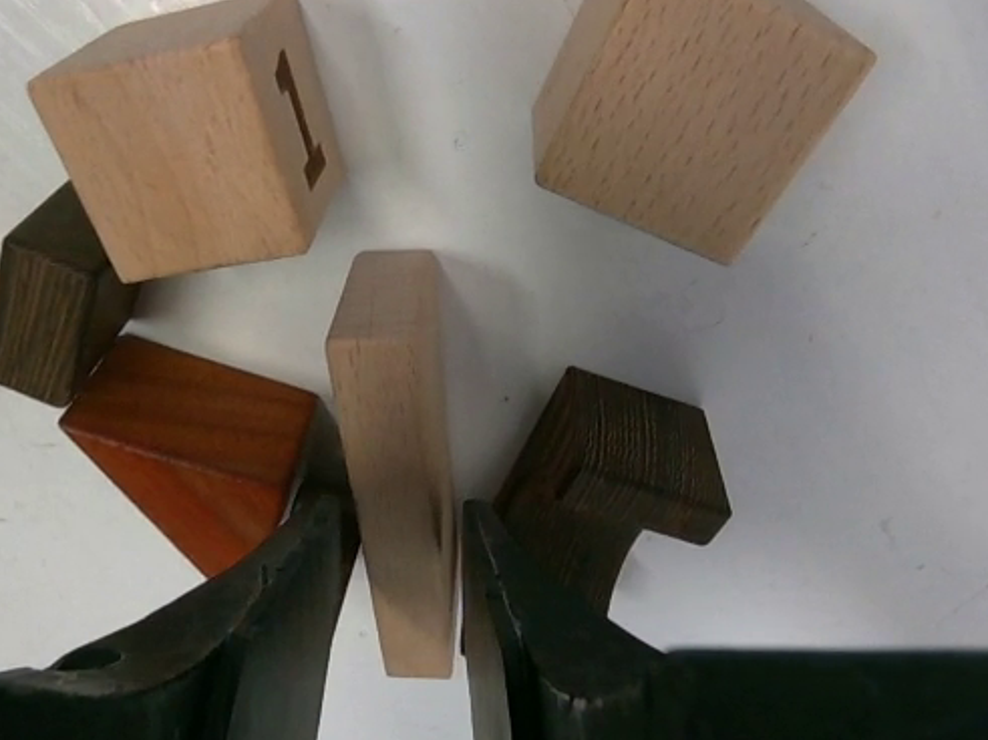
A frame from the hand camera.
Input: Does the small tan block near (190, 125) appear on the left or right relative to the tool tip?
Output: left
